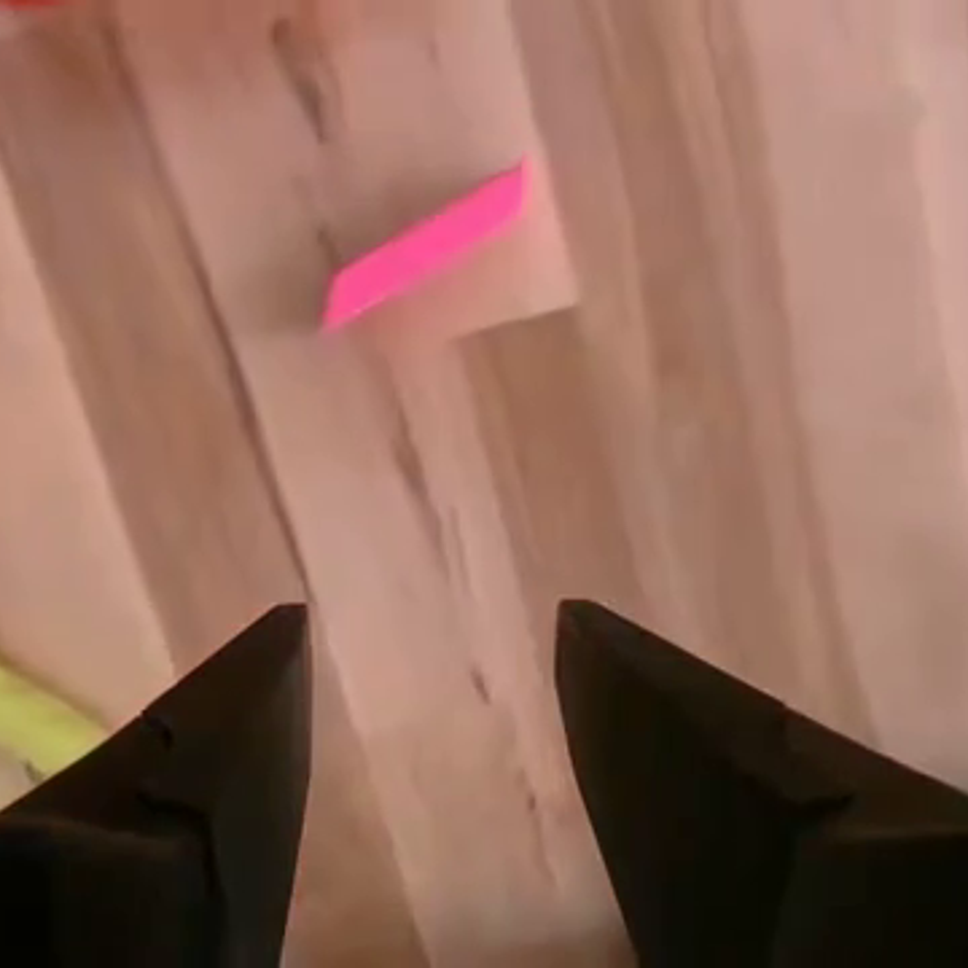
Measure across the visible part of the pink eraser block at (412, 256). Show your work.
Actual size: about 5.6 cm
Endpoints: (327, 309), (529, 186)
Size in the image = sqrt((529 - 327)^2 + (309 - 186)^2) = 237 px
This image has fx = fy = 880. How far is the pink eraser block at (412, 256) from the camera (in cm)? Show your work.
Depth = focal length * actual size / size in the image = 880 * 5.6 / 237 = 20.8 cm
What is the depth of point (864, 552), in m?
0.233
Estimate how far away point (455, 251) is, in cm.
20.2
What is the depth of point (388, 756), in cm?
24.8
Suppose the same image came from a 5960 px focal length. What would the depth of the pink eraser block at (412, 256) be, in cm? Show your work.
Depth = focal length * actual size / size in the image = 5960 * 5.6 / 237 = 140.8 cm
